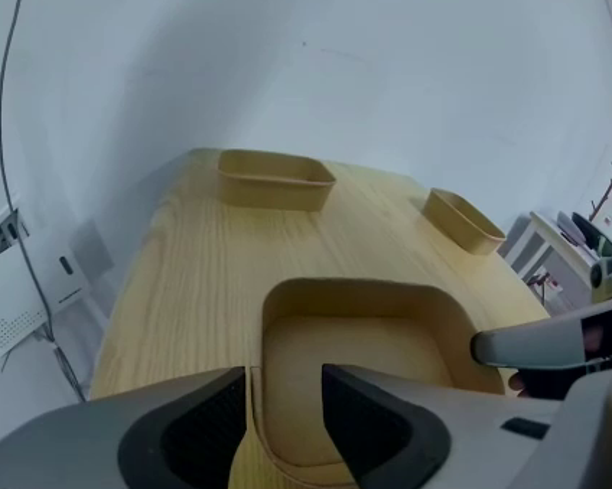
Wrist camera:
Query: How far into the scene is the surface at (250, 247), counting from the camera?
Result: 0.223 metres
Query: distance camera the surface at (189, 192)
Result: 0.280 metres
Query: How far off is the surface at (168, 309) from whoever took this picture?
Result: 0.144 metres
